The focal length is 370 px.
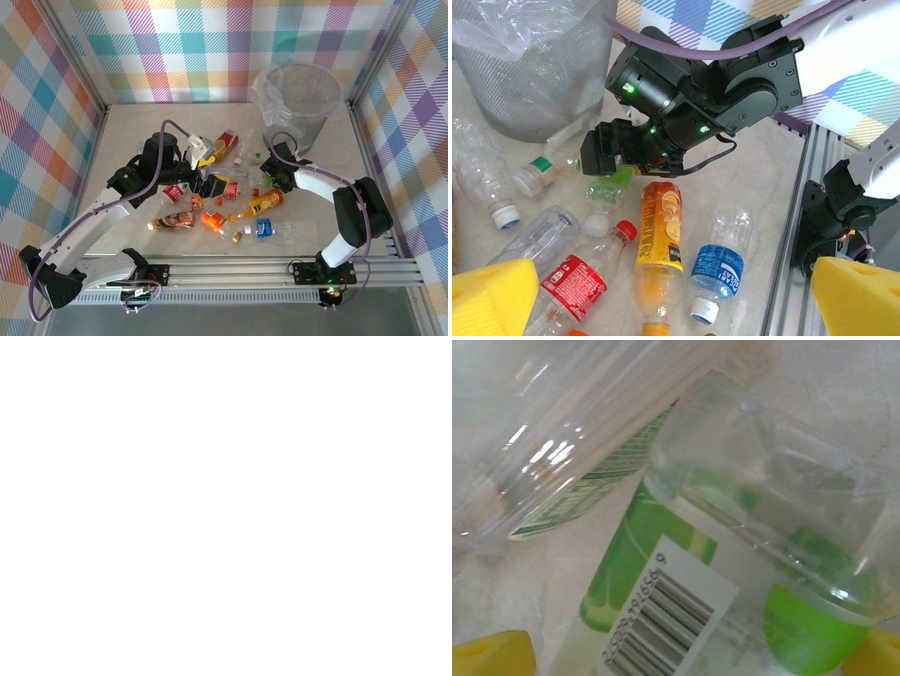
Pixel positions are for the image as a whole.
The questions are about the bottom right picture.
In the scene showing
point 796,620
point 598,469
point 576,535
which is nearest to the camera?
point 796,620

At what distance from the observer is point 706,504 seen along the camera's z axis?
6.5 cm

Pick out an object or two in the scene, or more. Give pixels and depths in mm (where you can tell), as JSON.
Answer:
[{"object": "clear bottle", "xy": [543, 403]}, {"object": "green-label bottle", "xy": [694, 620], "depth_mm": 66}]

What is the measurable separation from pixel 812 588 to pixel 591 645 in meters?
0.049

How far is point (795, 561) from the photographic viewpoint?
61mm

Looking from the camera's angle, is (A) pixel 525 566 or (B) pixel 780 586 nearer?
(B) pixel 780 586

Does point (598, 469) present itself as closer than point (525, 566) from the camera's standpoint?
Yes

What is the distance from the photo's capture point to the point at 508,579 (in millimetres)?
166

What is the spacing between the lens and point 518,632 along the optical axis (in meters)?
0.088

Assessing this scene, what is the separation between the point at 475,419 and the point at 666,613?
0.082m

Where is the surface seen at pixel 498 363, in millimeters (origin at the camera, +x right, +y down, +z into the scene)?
(-50, -41, 105)

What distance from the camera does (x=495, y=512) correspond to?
0.107 metres

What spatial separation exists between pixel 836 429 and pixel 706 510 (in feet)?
0.205

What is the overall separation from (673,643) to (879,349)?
9.4 cm

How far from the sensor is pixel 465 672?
0.069 metres

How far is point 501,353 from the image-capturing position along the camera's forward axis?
0.104m

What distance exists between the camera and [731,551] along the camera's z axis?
2.49 inches

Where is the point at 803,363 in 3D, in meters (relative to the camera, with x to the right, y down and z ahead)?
(0.037, -0.042, 0.108)
